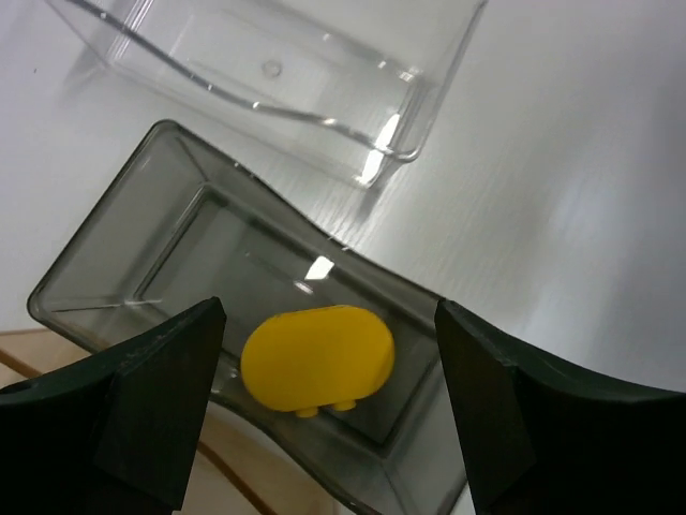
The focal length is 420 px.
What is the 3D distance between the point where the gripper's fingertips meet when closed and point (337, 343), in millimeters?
29

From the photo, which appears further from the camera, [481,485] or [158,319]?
[158,319]

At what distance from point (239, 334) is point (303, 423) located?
2.03 inches

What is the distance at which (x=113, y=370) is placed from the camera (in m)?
0.085

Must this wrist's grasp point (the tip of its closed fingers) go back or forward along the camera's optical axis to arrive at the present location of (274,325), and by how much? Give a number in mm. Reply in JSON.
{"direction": "forward", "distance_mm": 22}

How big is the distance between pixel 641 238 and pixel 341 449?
0.196 m

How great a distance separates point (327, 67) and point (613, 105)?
0.162m

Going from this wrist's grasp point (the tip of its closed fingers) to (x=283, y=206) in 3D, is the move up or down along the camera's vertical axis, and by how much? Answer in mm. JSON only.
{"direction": "up", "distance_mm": 44}

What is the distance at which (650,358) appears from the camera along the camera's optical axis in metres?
0.223

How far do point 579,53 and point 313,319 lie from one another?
0.211 metres

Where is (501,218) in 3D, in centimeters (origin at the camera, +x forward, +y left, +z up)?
(22.1, -8.1, 2.1)

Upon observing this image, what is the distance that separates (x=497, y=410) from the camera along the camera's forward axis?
3.57 inches

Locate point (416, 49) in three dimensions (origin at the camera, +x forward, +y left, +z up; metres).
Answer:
(0.225, -0.037, 0.112)

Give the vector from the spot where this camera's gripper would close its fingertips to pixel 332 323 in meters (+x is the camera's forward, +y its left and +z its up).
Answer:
(0.024, -0.001, -0.008)

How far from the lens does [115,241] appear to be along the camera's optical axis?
0.172 meters

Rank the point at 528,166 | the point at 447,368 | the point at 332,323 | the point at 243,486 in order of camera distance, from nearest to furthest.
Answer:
the point at 447,368
the point at 332,323
the point at 243,486
the point at 528,166

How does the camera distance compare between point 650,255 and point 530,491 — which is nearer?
point 530,491

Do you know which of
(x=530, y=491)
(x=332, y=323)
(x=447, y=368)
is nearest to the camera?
(x=530, y=491)

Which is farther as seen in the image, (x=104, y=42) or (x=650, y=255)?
(x=650, y=255)

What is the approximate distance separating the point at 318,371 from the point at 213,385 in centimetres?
5.6

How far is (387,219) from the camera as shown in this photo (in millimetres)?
215

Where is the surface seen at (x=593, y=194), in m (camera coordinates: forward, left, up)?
(0.228, -0.135, 0.035)

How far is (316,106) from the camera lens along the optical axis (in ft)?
0.708

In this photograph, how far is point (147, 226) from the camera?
0.194m

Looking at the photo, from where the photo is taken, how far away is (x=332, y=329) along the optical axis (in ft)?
0.567

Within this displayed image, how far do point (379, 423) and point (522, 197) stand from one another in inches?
5.44

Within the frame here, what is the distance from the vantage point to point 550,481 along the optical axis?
6.9cm
